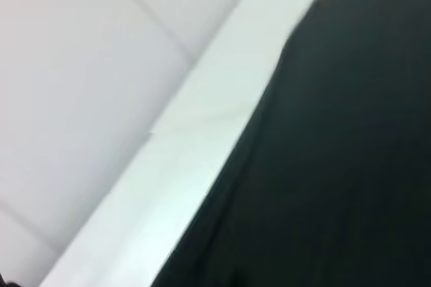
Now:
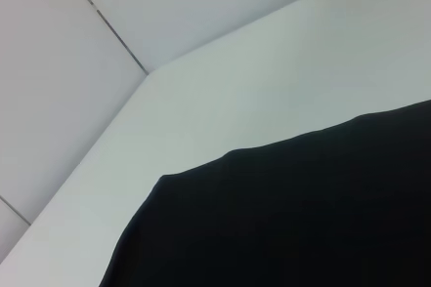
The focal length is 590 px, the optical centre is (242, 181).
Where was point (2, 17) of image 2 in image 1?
out of view
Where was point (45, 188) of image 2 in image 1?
[207, 21]
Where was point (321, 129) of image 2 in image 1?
out of view
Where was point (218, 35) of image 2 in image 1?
out of view
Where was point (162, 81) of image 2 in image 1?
out of view
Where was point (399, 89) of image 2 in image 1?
out of view
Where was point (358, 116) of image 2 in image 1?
out of view
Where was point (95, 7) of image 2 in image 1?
out of view
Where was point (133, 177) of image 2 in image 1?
out of view
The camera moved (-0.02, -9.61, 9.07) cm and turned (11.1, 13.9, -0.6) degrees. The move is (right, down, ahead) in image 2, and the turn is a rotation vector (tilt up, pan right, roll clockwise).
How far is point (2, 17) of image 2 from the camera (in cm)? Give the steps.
Match in image 1: out of view, so can't triangulate
Depth ≈ 96.0 cm
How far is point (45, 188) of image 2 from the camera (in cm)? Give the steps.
Match in image 1: (207, 21)
Lens distortion: small
Without the rotation = (207, 21) rotated by (-11.1, -13.9, 0.6) degrees = (63, 134)
Disparity in y = 134 − 188 = -54 px
Pixels from centre = 134 − 181 = -47 px
Depth = (focal length × move down − pixels from centre × move ahead) / disparity = (590 × (-9.61) − (-47) × 9.07) / (-54) = (-5669.9 − (-426.29)) / (-54) = -5243.61 / (-54) = 97.1 cm
